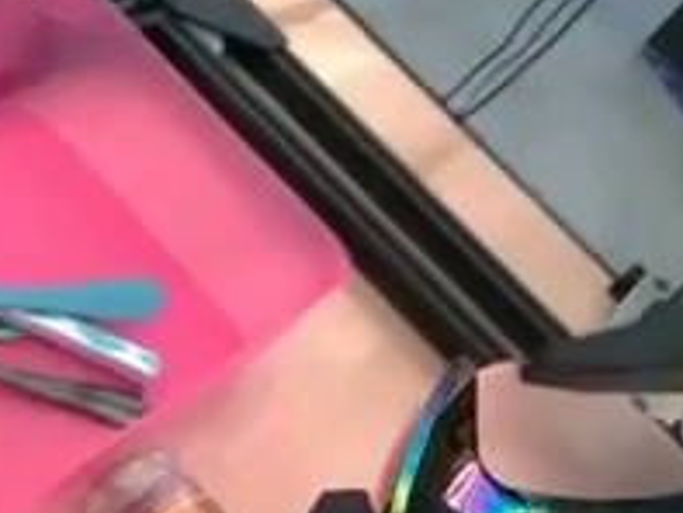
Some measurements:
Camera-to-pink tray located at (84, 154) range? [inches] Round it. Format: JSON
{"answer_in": 21}
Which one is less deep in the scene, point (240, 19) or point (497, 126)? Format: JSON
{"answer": "point (240, 19)"}
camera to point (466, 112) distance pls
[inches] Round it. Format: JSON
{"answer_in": 100}
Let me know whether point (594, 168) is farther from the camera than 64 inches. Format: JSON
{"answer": true}
